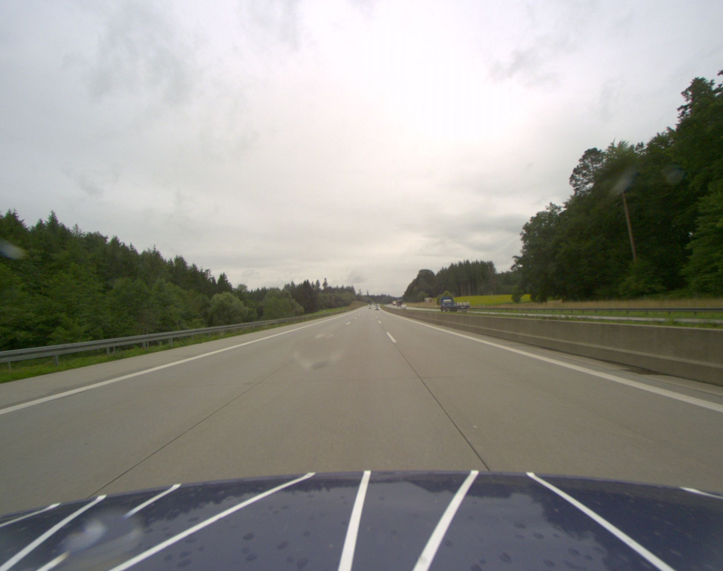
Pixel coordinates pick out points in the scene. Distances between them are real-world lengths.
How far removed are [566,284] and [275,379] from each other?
262ft

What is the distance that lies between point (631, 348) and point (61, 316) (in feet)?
157

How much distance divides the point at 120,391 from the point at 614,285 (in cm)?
7619

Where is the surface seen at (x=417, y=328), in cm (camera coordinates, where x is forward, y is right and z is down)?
(2357, 423, 330)

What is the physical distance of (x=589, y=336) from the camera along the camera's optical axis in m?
8.68

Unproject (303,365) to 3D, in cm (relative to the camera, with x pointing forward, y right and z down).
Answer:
(955, -175, 248)

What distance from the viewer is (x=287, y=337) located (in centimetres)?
1961

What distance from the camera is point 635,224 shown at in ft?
186

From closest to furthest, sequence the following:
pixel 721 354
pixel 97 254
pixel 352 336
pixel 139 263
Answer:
pixel 721 354 < pixel 352 336 < pixel 97 254 < pixel 139 263

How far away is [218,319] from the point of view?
7129 centimetres

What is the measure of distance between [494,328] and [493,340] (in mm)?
1258

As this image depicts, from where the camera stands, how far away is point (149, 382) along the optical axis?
8112mm

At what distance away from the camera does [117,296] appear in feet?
158

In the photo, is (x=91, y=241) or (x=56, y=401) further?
(x=91, y=241)

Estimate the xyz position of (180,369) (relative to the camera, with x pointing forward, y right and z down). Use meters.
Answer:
(9.79, -5.60, 2.64)

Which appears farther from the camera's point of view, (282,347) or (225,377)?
(282,347)

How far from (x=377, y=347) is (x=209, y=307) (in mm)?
71023

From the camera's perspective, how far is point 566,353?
31.2 ft

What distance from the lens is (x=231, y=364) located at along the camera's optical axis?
33.5 ft

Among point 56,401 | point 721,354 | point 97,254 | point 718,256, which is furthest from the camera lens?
point 97,254

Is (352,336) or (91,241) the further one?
(91,241)

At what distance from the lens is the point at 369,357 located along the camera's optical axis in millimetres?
10786

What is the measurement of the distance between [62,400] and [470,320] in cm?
1821
